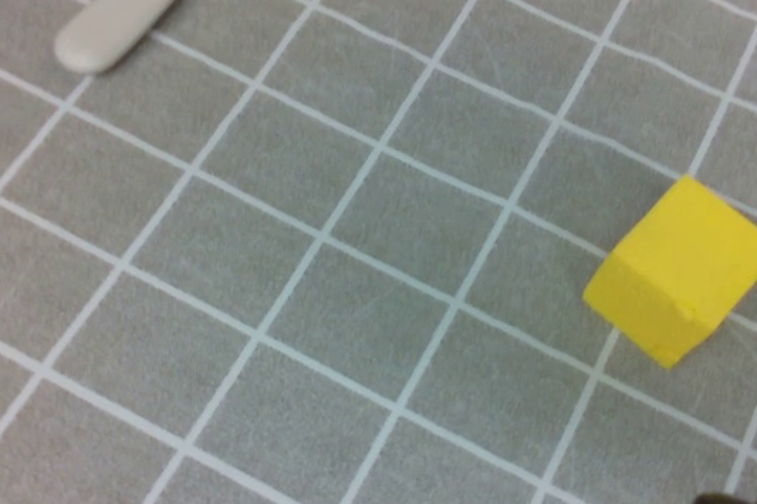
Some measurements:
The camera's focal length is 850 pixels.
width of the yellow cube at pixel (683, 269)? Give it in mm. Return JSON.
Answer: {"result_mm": 48}
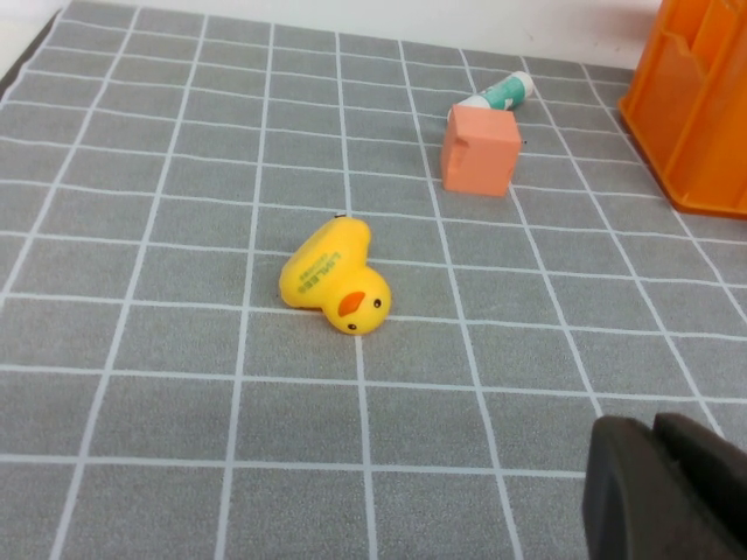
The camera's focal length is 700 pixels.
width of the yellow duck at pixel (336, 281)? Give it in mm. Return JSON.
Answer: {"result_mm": 46}
